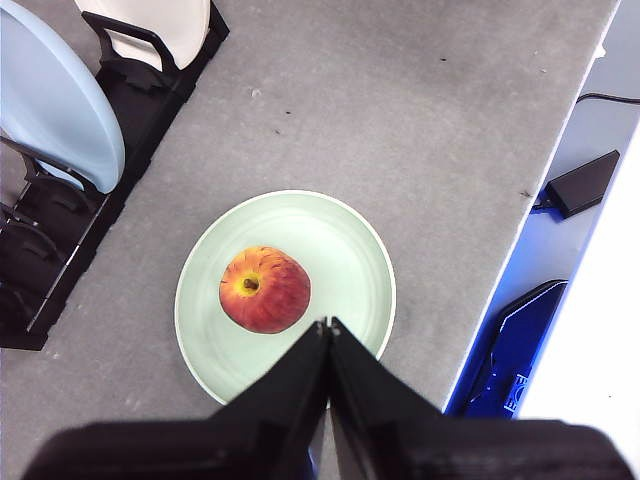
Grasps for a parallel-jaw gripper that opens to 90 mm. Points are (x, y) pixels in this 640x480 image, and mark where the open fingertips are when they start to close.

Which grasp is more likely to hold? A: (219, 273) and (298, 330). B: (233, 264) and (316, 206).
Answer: A

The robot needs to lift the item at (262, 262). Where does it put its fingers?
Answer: [[240, 339], [289, 243]]

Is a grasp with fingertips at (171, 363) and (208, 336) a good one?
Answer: Yes

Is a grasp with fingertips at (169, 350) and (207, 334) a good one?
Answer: Yes

